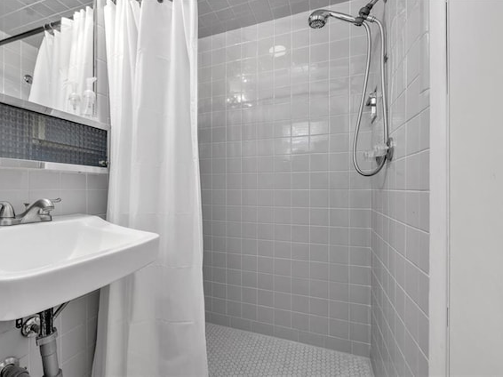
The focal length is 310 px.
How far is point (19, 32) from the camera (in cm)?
104.1
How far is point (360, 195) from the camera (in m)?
1.698
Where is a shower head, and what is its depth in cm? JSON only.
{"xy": [323, 17], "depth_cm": 133.3}
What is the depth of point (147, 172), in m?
1.251
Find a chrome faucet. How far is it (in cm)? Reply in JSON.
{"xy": [27, 215], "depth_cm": 98.8}
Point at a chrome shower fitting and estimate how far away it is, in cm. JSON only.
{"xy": [363, 20], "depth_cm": 137.2}
